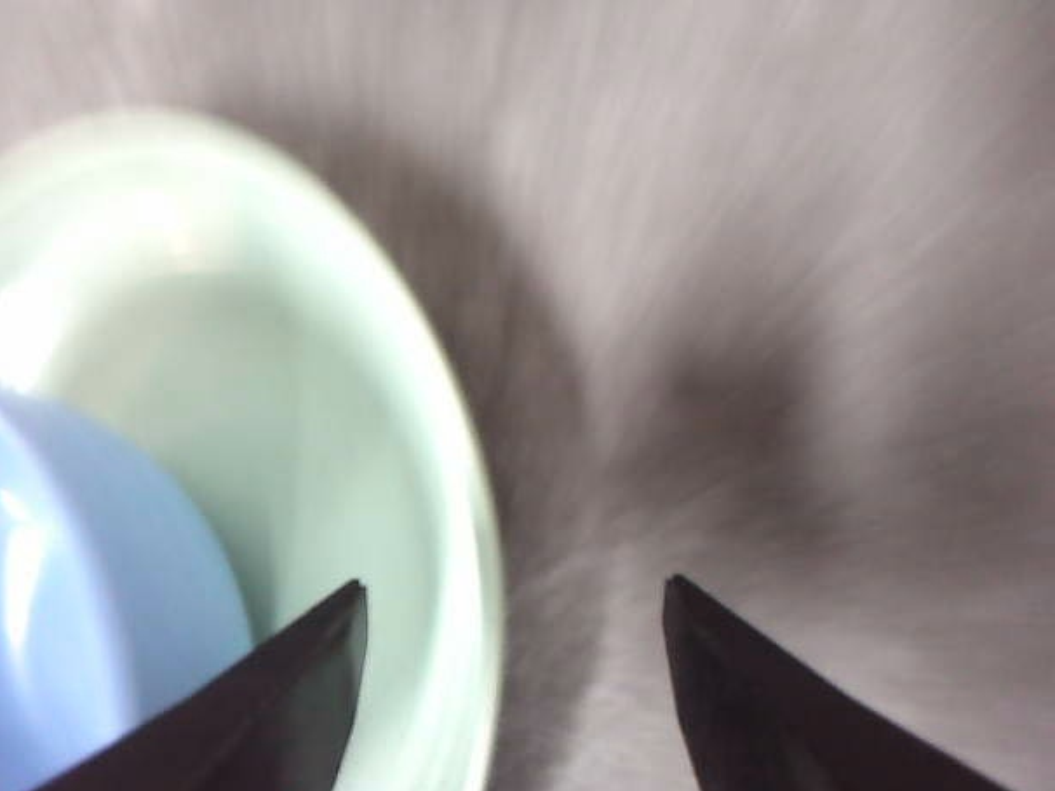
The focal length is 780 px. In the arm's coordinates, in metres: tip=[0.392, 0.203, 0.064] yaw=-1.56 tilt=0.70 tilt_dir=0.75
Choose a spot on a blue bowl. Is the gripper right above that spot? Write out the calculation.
Blue bowl: pixel (93, 608)
Going straight down, the gripper lands at: (592, 590)
Gap right in the image ~ -0.061 m
Gap up in the image ~ -0.002 m
Image right, in the arm's axes = (cos(yaw), sin(yaw)) = (cos(-1.56), sin(-1.56)) = (0.011, -1.000)
Image up, in the arm's axes = (-sin(yaw), cos(yaw)) = (1.000, 0.011)
Move = gap right * image right + gap up * image up = -0.061 * (0.011, -1.000) + (-0.002) * (1.000, 0.011) = (-0.003, 0.061) m
New position = tip + move = (0.392, 0.203) + (-0.003, 0.061) = (0.389, 0.264) m
Distance to move = sqrt((-0.003)**2 + 0.061**2) = 0.061 m
Lined up (within 0.02 m)? 0.061 >= 0.02, so no
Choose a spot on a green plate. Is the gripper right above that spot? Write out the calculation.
Green plate: pixel (152, 270)
Going straight down, the gripper lands at: (592, 590)
Gap right in the image ~ -0.117 m
Gap up in the image ~ 0.075 m
Image right, in the arm's axes = (cos(yaw), sin(yaw)) = (cos(-1.56), sin(-1.56)) = (0.011, -1.000)
Image up, in the arm's axes = (-sin(yaw), cos(yaw)) = (1.000, 0.011)
Move = gap right * image right + gap up * image up = -0.117 * (0.011, -1.000) + 0.075 * (1.000, 0.011) = (0.074, 0.118) m
New position = tip + move = (0.392, 0.203) + (0.074, 0.118) = (0.466, 0.321) m
Distance to move = sqrt(0.074**2 + 0.118**2) = 0.139 m
Lined up (within 0.02 m)? 0.139 >= 0.02, so no
